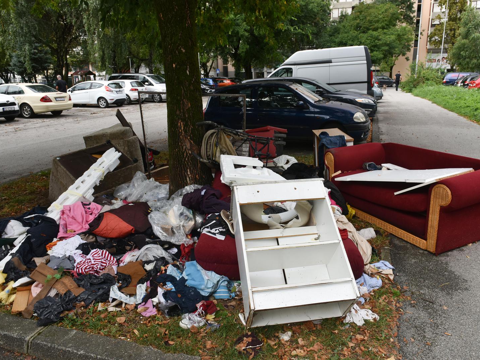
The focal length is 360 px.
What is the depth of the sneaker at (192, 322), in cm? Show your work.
Edge pixels: (179, 324), (205, 320)
Physical size parallel to the image plane ~ 21.0 cm
Size in pixels = sqrt((205 - 179)**2 + (324 - 320)**2) = 26 px
Depth = focal length * physical size / size in pixels = 360 * 21.0 / 26 = 290.8 cm
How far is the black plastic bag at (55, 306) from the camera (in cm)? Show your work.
Edge pixels: (34, 312), (75, 295)
Physical size parallel to the image plane ~ 36.5 cm
Size in pixels = sqrt((75 - 34)**2 + (312 - 295)**2) = 44 px
Depth = focal length * physical size / size in pixels = 360 * 36.5 / 44 = 298.6 cm
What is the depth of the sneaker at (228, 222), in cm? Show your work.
Edge pixels: (221, 211), (234, 234)
Physical size parallel to the image plane ~ 25.4 cm
Size in pixels = sqrt((234 - 221)**2 + (234 - 211)**2) = 26 px
Depth = focal length * physical size / size in pixels = 360 * 25.4 / 26 = 351.7 cm
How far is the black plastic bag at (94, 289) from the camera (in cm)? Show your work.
Edge pixels: (74, 280), (115, 280)
Physical size parallel to the image plane ~ 36.6 cm
Size in pixels = 115 - 74 = 41 px
Depth = focal length * physical size / size in pixels = 360 * 36.6 / 41 = 321.4 cm
